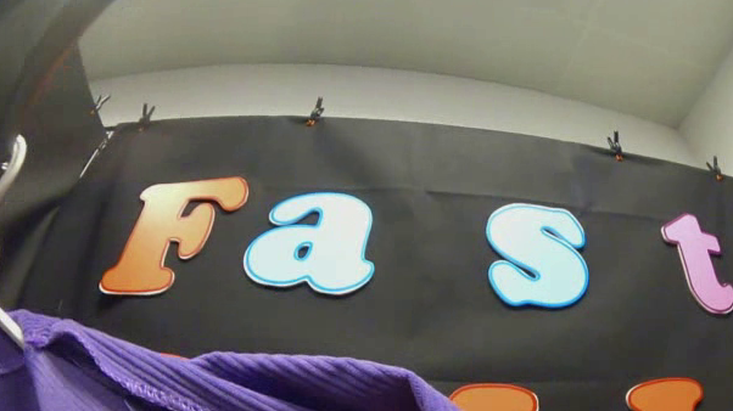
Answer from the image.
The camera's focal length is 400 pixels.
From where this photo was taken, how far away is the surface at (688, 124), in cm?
169.0 centimeters
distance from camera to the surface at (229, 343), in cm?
57.6 centimeters
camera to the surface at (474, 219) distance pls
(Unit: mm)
737 millimeters
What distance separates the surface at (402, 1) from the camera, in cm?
171.1 centimeters
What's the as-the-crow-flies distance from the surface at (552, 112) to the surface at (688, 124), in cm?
95.6 centimeters
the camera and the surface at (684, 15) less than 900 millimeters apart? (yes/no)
No
